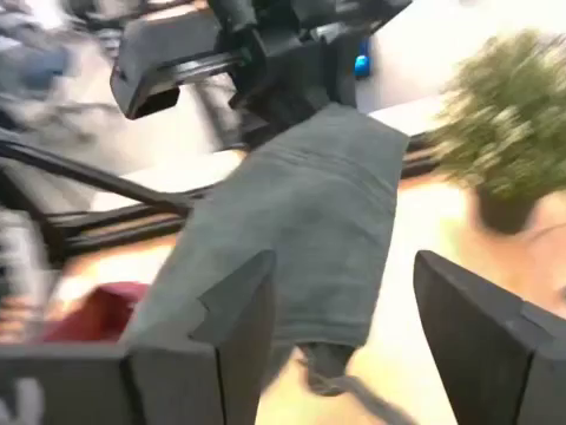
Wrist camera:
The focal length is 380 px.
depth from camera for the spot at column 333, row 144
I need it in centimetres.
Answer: about 17.1 centimetres
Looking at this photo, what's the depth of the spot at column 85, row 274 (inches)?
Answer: about 23.0 inches
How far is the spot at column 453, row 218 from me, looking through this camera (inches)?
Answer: about 19.0 inches
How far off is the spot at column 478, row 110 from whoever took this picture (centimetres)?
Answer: about 33.0 centimetres
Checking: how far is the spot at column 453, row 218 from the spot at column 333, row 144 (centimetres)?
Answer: about 37.1 centimetres
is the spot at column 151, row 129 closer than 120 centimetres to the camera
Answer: no
